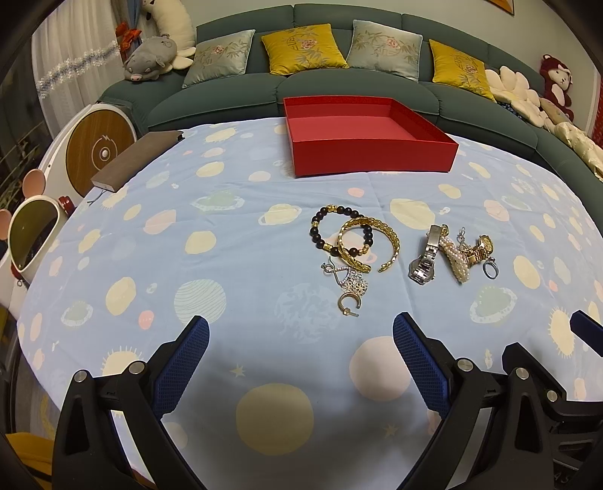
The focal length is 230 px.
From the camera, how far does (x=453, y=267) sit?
184 millimetres

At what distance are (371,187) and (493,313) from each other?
0.642ft

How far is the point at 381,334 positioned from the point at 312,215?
13.7cm

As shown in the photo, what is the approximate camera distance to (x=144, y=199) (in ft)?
0.941

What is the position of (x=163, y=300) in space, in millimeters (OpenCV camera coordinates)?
(-125, 42, 181)

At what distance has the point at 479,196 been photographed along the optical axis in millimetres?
257

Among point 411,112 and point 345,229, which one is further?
point 411,112

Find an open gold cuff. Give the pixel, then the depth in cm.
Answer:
[395,242], 20.8 cm

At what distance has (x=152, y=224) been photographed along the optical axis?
247 millimetres

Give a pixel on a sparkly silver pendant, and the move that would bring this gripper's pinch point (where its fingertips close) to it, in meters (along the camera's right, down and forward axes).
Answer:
(349, 281), offset (0.038, -0.012, 0.058)

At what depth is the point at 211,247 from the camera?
21.8 cm

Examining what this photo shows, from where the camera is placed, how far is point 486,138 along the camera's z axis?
28.94 inches

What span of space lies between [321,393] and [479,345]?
0.133 metres

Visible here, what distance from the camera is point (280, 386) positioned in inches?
5.45

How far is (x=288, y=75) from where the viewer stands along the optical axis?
96.0 cm

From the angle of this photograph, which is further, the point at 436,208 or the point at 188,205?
the point at 188,205

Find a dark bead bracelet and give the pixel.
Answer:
(335, 251)

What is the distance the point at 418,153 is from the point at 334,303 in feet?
0.767

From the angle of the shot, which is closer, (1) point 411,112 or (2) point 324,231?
(2) point 324,231

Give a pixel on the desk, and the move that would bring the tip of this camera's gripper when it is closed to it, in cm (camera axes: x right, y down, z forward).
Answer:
(241, 264), offset (-5.4, -2.5, 7.3)

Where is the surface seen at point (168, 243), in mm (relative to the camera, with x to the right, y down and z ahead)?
(-146, -11, 225)
